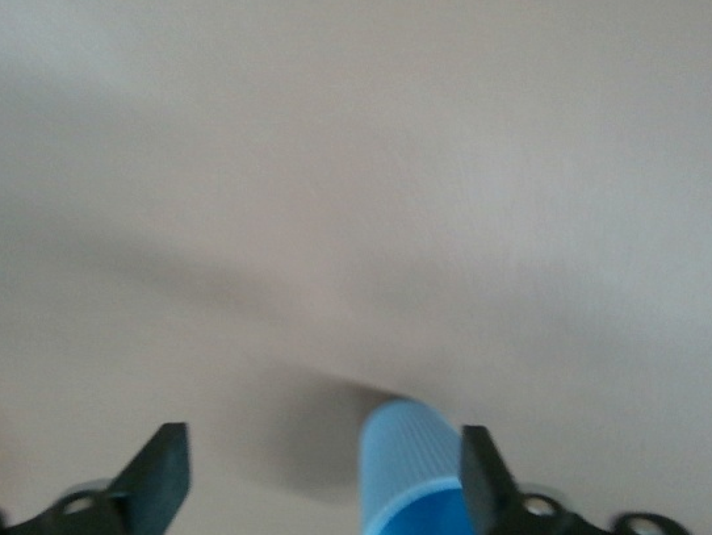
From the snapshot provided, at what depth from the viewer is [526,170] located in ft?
0.943

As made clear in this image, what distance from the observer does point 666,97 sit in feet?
0.935

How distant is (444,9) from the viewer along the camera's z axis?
0.267m

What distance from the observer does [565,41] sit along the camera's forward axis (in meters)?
0.276

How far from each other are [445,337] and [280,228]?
0.116m

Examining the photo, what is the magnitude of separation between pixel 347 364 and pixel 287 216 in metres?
0.094

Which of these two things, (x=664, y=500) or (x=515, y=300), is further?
(x=664, y=500)

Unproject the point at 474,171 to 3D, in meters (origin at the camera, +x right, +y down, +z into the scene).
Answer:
(0.067, -0.054, 0.285)

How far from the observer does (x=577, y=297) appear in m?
0.304

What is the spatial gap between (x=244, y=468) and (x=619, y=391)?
238mm

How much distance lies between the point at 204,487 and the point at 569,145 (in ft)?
0.966

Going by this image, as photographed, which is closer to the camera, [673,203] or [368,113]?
[368,113]

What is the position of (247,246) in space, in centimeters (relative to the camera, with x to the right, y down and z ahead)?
(-6.0, -1.2, 28.2)

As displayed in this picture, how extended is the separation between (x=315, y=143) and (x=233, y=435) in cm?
17.7

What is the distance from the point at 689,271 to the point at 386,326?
187 millimetres

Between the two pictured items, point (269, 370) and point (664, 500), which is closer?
point (269, 370)

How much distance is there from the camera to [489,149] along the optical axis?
0.283m

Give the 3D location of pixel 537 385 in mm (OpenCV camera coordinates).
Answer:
(112, 73, 313)

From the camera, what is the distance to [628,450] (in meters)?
0.328

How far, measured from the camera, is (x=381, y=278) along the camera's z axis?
292 mm

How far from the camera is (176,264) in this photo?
11.05 inches

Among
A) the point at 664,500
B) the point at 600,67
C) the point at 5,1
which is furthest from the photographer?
the point at 664,500

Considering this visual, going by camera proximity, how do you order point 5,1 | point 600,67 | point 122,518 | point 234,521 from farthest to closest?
point 234,521, point 600,67, point 5,1, point 122,518
